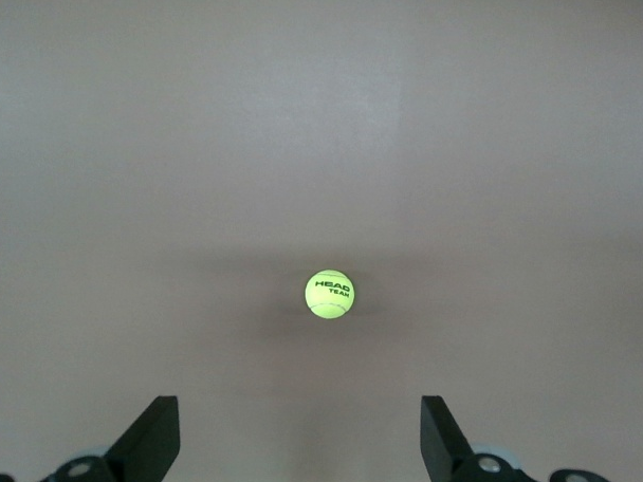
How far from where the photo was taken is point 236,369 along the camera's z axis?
0.613 m

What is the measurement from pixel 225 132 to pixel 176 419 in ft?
1.477

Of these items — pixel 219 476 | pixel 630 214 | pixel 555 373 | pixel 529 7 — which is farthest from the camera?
pixel 219 476

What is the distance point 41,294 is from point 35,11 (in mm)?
381

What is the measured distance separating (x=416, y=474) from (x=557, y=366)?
0.907ft

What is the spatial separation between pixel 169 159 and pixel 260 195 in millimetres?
132

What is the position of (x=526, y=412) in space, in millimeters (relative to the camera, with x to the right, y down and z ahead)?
(314, 264, 616)

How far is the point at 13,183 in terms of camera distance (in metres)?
0.571

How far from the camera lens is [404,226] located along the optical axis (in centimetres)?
57.2

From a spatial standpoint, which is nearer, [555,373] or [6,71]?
[6,71]

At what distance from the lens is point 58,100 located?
55.1 cm

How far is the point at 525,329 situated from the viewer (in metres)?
0.594

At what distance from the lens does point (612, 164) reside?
0.551m

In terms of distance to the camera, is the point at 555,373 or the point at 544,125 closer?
the point at 544,125

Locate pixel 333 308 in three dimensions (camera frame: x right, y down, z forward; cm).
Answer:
(1.6, 8.8, 53.8)

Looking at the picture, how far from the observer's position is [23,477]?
650 millimetres

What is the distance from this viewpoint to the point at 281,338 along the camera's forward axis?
1.982 ft

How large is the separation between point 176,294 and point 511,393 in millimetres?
523

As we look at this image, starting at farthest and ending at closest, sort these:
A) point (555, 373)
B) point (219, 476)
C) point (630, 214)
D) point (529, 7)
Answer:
point (219, 476) > point (555, 373) > point (630, 214) > point (529, 7)

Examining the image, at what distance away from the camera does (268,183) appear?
1.855ft

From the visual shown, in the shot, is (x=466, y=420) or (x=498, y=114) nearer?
(x=498, y=114)

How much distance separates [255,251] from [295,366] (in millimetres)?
184

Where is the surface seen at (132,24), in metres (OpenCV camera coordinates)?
(-0.244, -0.279, 0.532)
